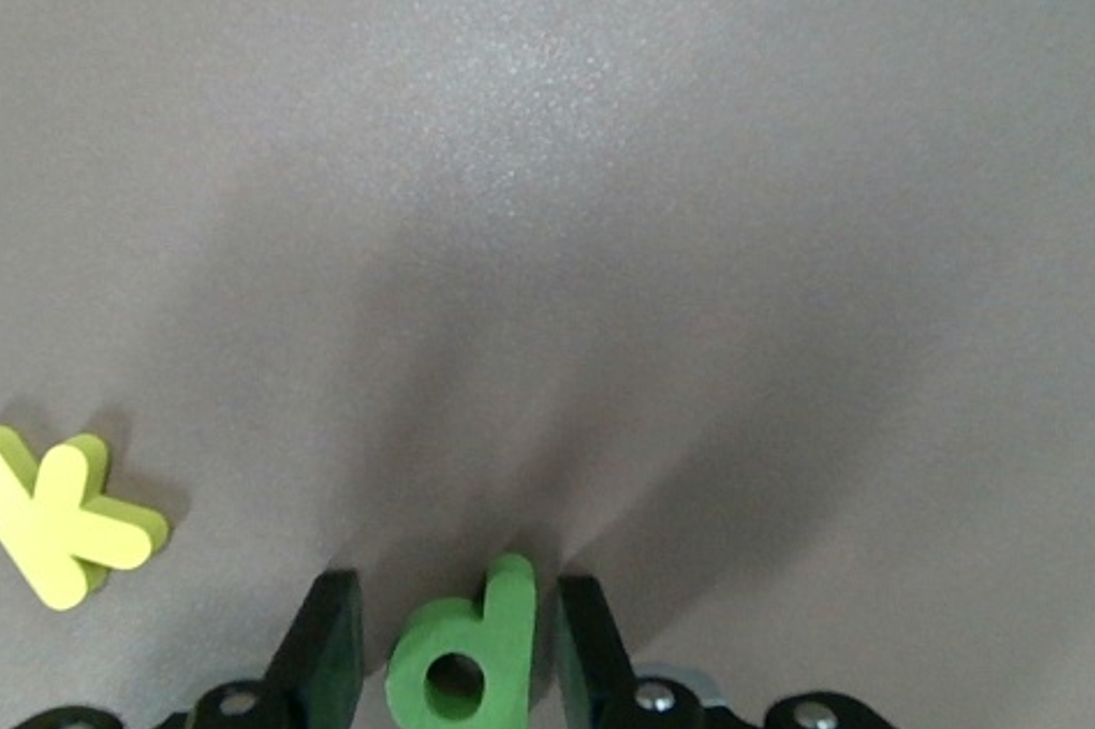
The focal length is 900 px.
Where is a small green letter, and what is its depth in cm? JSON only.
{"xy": [461, 656], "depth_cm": 15.6}
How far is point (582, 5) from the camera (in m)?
0.145
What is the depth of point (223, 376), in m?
0.152
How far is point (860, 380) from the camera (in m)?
0.149
